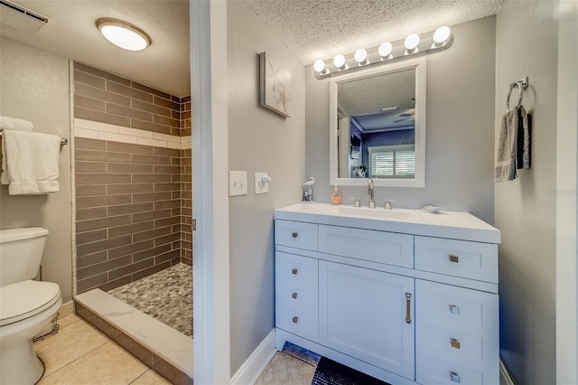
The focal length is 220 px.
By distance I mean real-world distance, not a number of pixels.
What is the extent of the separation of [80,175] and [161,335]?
1.49 m

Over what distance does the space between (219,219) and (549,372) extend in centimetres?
140

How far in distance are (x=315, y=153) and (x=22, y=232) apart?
2.13 metres

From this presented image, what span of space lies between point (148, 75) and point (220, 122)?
5.61 ft

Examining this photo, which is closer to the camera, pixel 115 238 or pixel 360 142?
pixel 360 142

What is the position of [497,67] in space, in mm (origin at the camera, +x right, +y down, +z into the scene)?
(1242, -747, 1332)

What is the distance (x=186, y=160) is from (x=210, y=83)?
6.37 feet

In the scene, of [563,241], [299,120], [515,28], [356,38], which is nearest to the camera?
[563,241]

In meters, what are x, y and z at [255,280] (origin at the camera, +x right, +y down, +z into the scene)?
(-0.20, 0.52, 1.31)

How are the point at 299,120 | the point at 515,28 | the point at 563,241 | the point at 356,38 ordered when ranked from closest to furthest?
the point at 563,241 < the point at 515,28 < the point at 356,38 < the point at 299,120

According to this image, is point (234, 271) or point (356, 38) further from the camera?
point (356, 38)

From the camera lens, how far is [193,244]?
1.04 metres

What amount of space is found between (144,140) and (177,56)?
0.98 metres

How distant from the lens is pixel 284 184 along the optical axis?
1607mm

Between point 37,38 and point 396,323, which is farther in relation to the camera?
point 37,38

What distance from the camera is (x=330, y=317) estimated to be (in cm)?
131

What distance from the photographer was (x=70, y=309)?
73.0 inches

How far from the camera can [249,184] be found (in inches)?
49.0

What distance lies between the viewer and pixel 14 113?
155 cm

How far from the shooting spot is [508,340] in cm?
118

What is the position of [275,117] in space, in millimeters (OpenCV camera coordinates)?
(-88, -509, 1507)

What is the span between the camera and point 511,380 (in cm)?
111

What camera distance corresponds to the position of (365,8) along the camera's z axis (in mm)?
1274
